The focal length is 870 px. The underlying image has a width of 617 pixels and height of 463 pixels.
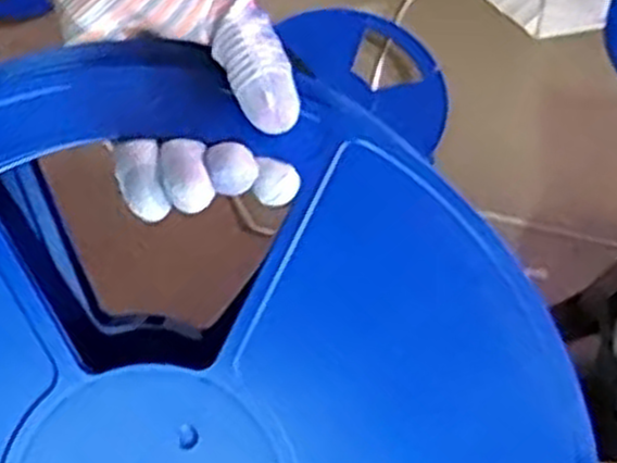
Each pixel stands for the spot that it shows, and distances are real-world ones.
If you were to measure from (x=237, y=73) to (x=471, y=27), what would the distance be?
3.845 feet

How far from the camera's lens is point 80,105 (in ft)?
1.11

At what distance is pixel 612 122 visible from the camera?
1.33 metres

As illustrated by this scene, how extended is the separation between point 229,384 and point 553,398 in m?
0.12

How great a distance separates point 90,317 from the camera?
0.35 meters

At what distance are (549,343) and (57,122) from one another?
0.679 ft

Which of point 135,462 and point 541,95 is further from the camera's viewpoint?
point 541,95

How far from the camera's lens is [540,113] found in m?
1.39

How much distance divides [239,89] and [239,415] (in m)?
0.12

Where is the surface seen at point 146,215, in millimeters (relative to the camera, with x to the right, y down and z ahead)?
(-60, -6, 318)

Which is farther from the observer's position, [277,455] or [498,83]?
[498,83]

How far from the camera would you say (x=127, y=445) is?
1.040 ft

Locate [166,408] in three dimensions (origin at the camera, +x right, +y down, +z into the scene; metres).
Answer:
(-0.052, 0.064, 0.320)

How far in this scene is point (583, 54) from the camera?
4.492 feet

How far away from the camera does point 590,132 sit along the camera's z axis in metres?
1.35

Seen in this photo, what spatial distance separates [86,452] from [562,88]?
3.919ft

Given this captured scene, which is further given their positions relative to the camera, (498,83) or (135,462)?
(498,83)

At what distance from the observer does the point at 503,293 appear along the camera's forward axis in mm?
347

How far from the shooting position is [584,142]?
135.5cm

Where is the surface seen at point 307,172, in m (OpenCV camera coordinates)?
(-0.001, -0.023, 0.342)

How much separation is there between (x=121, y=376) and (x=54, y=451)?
35 millimetres
